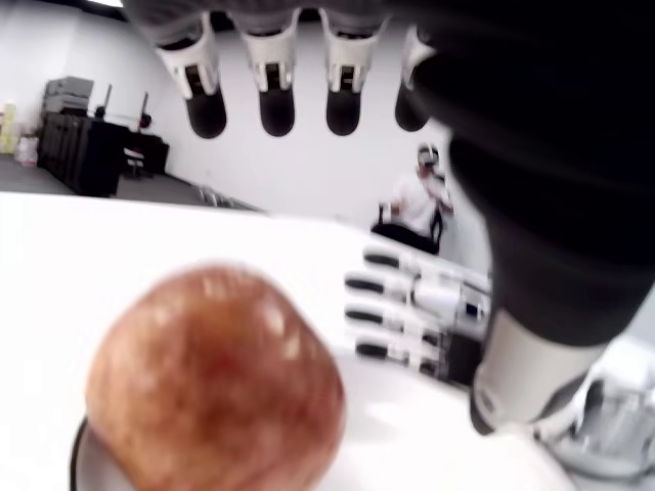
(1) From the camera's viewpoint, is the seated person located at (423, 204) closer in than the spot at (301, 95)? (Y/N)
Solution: Y
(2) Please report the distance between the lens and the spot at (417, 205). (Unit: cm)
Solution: Roughly 394.2 cm
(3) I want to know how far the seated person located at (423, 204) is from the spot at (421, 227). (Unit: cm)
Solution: Roughly 22.3 cm
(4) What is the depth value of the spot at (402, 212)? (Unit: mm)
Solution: Roughly 3981 mm
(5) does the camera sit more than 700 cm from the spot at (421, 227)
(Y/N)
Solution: N
